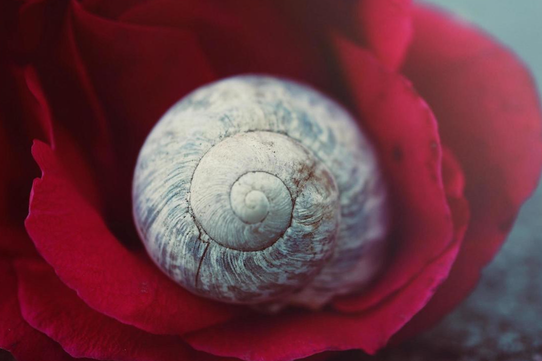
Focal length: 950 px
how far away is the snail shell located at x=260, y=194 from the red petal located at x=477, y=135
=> I'd say 3.4 centimetres.
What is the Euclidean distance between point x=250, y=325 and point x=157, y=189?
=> Somewhere around 2.0 centimetres.
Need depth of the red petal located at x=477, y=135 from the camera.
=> About 12.3 centimetres from the camera.
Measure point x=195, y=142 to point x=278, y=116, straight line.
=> Approximately 1.0 centimetres.
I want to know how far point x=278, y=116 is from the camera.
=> About 11.1 centimetres.
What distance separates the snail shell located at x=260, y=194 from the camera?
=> It's roughly 10.3 centimetres from the lens.
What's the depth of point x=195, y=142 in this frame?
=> It's 10.8 centimetres away.
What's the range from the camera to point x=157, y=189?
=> Around 10.7 centimetres.
